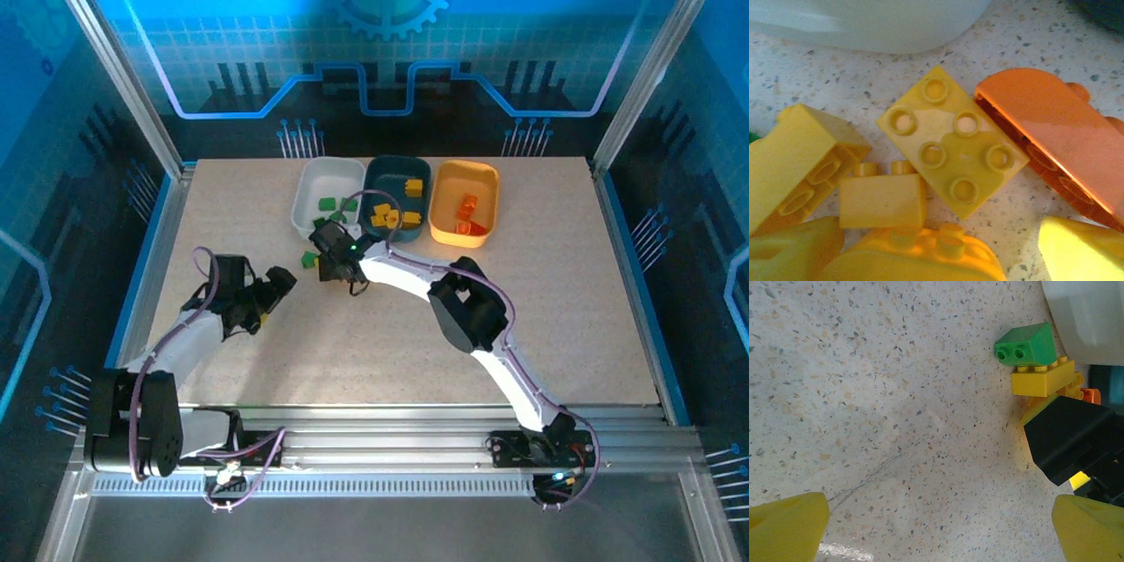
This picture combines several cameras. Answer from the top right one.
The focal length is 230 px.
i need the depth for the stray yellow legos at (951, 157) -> About 7.9 centimeters.
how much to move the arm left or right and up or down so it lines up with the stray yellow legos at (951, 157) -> 0.3 centimeters to the right and 3.3 centimeters up.
